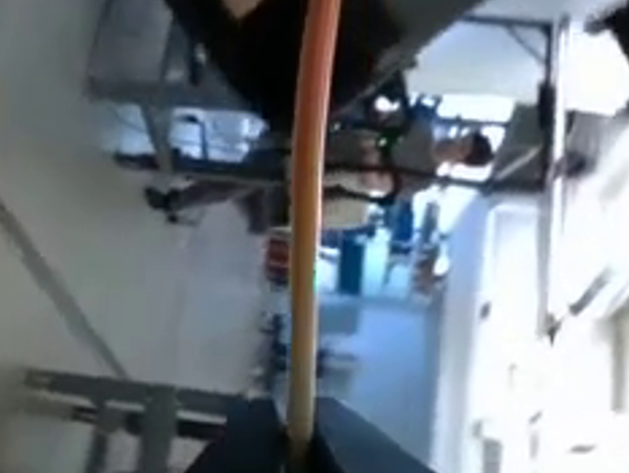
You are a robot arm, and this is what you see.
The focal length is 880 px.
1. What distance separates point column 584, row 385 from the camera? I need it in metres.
3.896
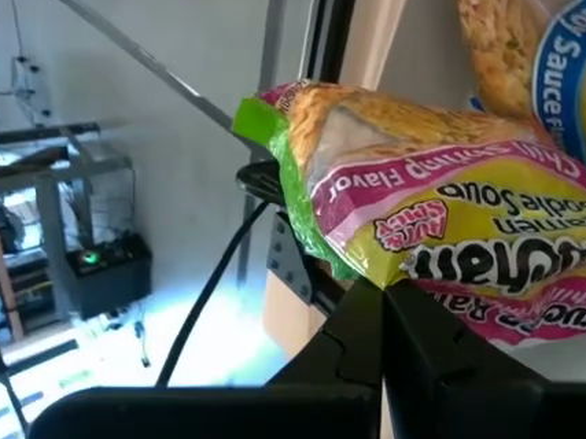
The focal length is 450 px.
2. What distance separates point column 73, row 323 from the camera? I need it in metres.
3.529
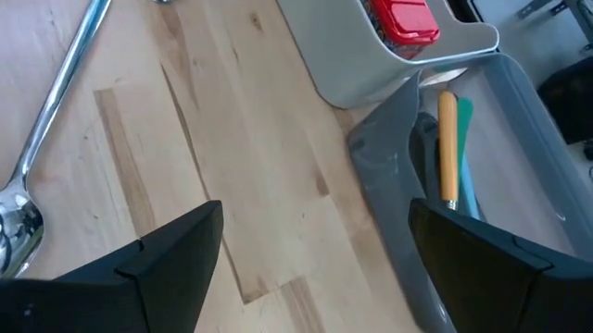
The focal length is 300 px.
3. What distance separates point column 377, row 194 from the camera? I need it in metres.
0.226
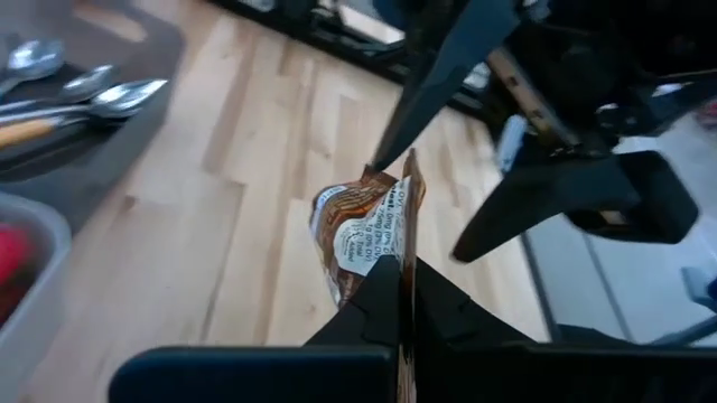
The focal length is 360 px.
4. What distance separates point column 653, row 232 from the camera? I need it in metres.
0.169
